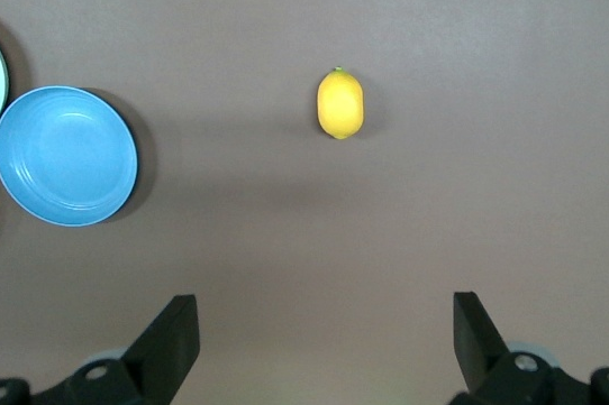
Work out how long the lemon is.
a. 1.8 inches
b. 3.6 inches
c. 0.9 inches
b.
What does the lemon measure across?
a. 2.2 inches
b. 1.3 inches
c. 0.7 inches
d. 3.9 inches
a.
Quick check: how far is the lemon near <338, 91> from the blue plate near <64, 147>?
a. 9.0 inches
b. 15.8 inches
b.
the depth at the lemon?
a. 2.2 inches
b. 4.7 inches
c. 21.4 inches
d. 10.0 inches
c.
